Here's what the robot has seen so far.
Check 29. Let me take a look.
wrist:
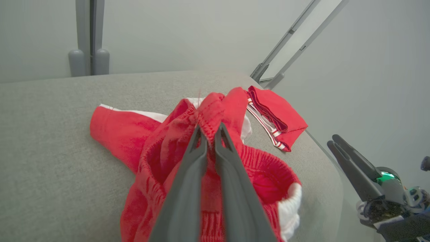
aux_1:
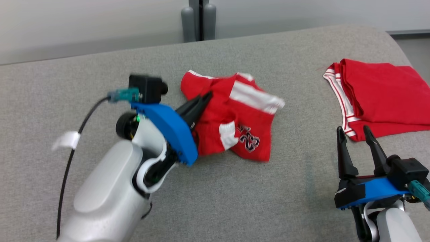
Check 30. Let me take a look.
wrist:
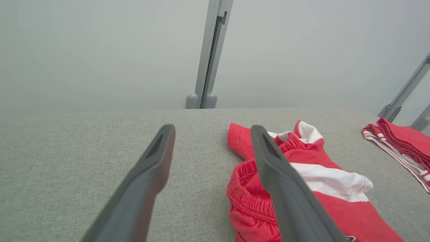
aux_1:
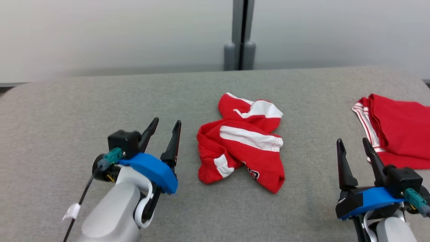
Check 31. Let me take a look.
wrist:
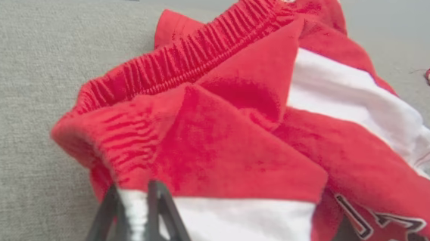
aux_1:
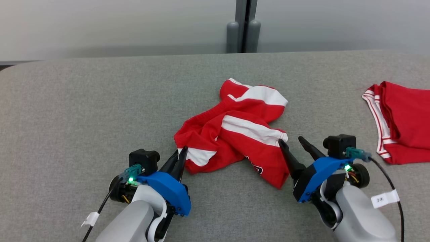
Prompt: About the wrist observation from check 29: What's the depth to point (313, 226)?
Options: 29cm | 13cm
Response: 29cm

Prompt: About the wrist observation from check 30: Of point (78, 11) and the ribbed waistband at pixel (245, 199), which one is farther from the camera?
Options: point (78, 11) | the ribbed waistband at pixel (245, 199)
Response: point (78, 11)

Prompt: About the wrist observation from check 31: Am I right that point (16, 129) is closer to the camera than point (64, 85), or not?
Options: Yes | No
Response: Yes

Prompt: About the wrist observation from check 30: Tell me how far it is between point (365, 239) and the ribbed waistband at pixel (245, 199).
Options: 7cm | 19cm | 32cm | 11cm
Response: 11cm

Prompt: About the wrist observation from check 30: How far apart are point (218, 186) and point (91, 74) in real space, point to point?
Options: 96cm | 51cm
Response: 51cm

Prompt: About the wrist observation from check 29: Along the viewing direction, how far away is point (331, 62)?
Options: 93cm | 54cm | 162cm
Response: 93cm

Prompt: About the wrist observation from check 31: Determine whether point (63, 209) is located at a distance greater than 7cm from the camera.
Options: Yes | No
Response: Yes

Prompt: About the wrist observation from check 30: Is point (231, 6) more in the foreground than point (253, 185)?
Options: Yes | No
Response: No

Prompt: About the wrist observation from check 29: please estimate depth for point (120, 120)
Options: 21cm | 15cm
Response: 21cm

